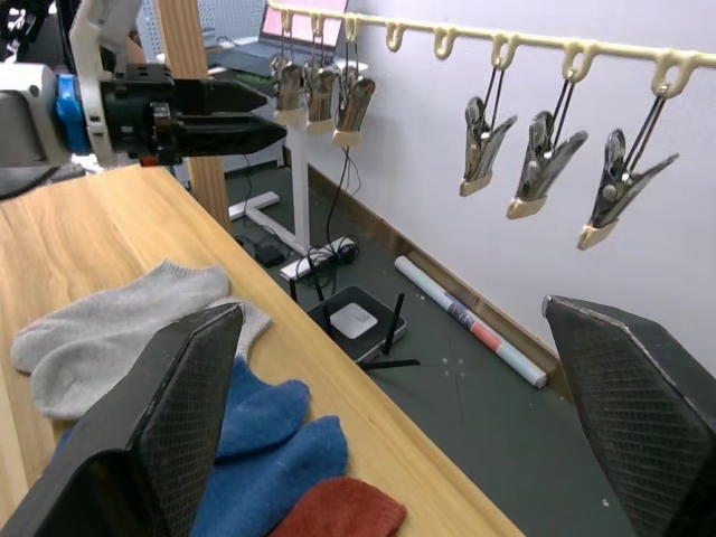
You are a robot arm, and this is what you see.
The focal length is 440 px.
Looking at this photo, what's the depth of the point at (369, 329)? -> 117 cm
I want to know how far the point at (365, 495) is from the point at (369, 329). -> 88 cm
The point at (116, 218) from the point at (304, 492), distance? -> 44 cm
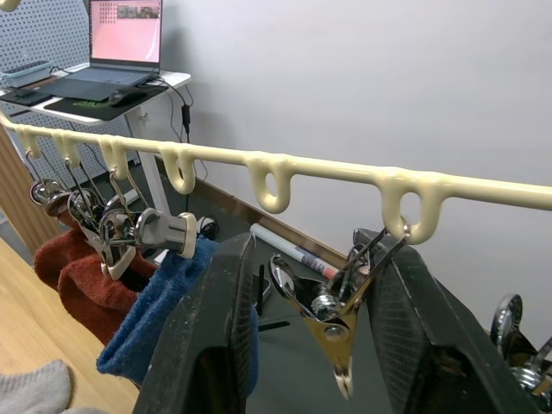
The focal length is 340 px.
Looking at this photo, what's the depth of the point at (165, 18)? -> 113 cm
I want to know how far the point at (165, 18) is from the point at (121, 103). -> 41 cm
The point at (466, 19) from the point at (330, 288), distance? -> 74 cm
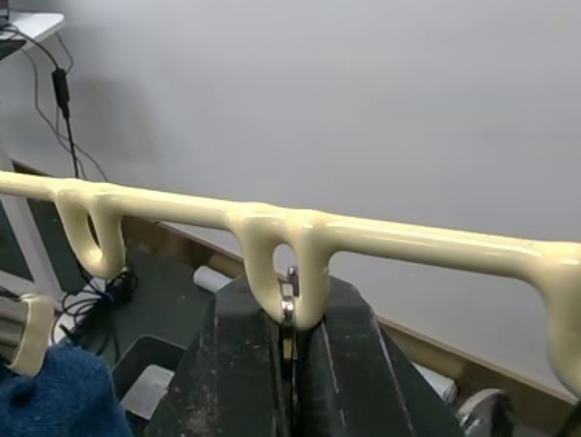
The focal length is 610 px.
Looking at this photo, what's the depth of the point at (178, 425)? -> 6 cm
I want to know how far the point at (10, 53) is from the point at (451, 242). -> 106 cm
The point at (178, 425) from the point at (385, 391), distance? -> 2 cm
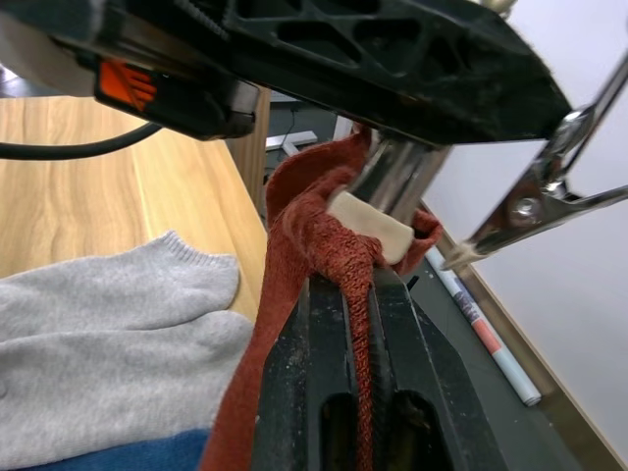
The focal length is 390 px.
Looking at this photo, what's the depth of the point at (101, 380)? -> 23 cm
I want to know how far the point at (235, 219) is from the point at (57, 331). -> 17 cm
The point at (249, 202) from the point at (488, 94), distance? -> 33 cm
